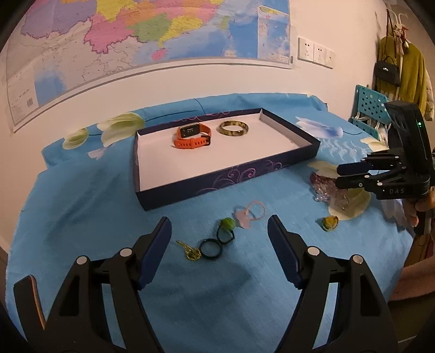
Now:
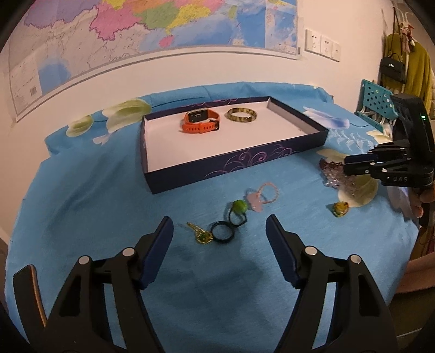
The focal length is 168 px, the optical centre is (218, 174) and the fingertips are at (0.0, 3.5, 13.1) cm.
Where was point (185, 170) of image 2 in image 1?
[175, 188]
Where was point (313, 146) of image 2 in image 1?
[304, 159]
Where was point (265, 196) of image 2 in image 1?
[253, 213]
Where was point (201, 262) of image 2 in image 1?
[191, 278]
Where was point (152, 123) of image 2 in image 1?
[145, 138]
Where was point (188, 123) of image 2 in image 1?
[180, 139]
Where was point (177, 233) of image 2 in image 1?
[168, 250]
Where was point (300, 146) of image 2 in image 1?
[291, 160]
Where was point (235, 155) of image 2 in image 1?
[225, 173]
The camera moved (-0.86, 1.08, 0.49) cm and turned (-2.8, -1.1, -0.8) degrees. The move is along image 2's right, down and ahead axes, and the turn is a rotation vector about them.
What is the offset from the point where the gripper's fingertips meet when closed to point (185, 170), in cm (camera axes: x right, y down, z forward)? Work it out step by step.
Same point in image 1: (175, 188)
Lens distortion: small
With the camera's turn undone = (175, 188) rotated by (2.8, 1.1, 0.8) degrees = (178, 179)
Shift in y = 179 − 170 = 9 px, too small to triangulate
Estimated depth ≈ 17.8 cm
Right of the camera = (x − centre x) × depth / focal length = (185 − 218) × 17.8 / 168 = -3.5 cm
Down from the camera = (y − centre y) × depth / focal length = (170 − 174) × 17.8 / 168 = -0.4 cm
From the fingertips = (right, down, depth) − fingertips = (-3.5, -0.4, 17.8) − (0.0, 3.5, 13.1) = (-3.5, -3.9, 4.7) cm
Would the fingertips close on that exact spot? no
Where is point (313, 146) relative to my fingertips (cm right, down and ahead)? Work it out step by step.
Same point in image 1: (304, 159)
Lens distortion: too large to triangulate
Estimated depth ≈ 24.6 cm
Right of the camera ≈ 15.8 cm
Down from the camera ≈ -4.7 cm
From the fingertips = (right, down, depth) − fingertips = (15.8, -4.7, 24.6) − (0.0, 3.5, 13.1) = (15.8, -8.2, 11.5) cm
Would the fingertips close on that exact spot? no
